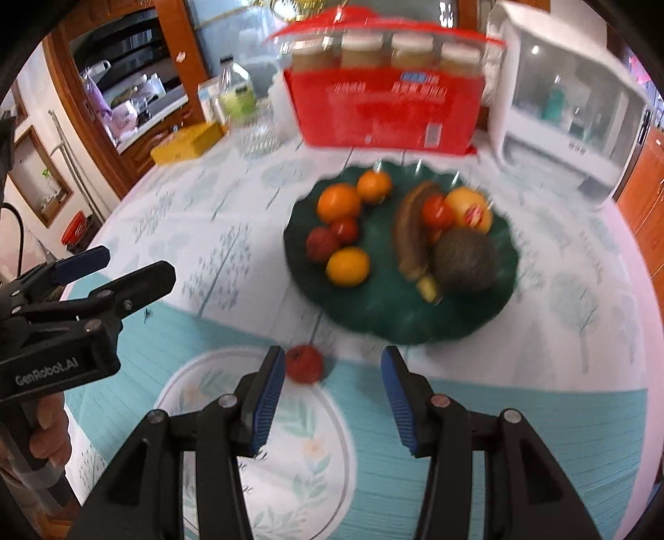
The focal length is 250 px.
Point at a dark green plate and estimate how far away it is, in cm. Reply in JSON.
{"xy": [373, 307], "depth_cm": 21.5}
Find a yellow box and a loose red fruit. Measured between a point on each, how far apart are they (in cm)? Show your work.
Yellow box: pixel (186, 143), depth ≈ 42.3 cm
Loose red fruit: pixel (305, 362), depth ≈ 17.9 cm
Gap in the image plane ≈ 47.3 cm
Depth gap = 42.3 − 17.9 = 24.4 cm
Straight-line distance = √(gap in the image plane² + depth gap²) = √(47.3² + 24.4²) = 53.2 cm
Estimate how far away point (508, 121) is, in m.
0.236
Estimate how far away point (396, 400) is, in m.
0.090
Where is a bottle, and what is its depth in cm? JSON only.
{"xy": [236, 91], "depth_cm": 38.3}
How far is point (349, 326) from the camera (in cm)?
19.4
